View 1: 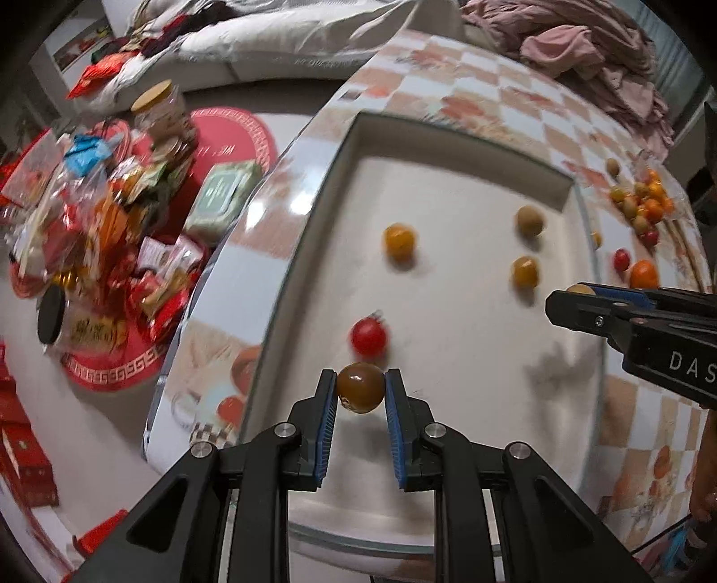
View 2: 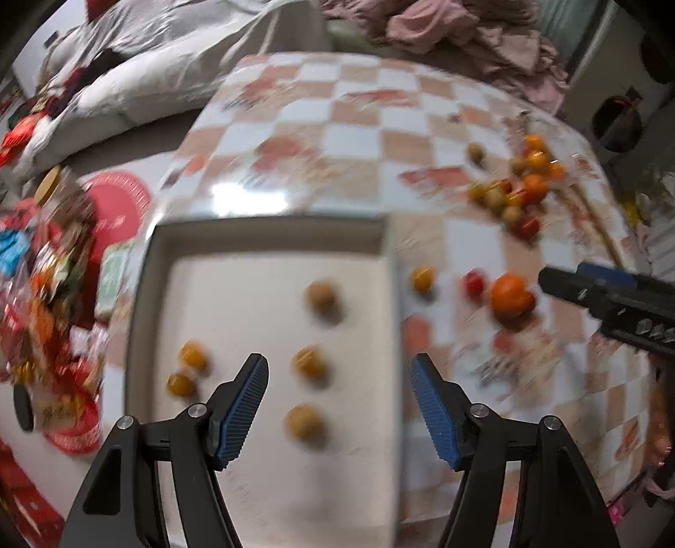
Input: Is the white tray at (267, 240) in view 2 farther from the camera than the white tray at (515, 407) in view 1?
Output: yep
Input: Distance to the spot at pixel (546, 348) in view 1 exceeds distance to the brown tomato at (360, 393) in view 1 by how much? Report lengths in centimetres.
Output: 5.1
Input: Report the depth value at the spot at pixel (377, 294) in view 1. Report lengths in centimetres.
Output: 17.2
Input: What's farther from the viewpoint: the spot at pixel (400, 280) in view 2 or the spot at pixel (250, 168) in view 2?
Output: spot at pixel (250, 168) in view 2
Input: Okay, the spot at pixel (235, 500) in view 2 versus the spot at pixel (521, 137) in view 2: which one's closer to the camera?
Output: spot at pixel (235, 500) in view 2
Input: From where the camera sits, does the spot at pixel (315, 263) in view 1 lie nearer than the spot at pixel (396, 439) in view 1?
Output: nope
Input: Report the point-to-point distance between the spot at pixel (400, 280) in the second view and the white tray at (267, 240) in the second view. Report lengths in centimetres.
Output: 12.0
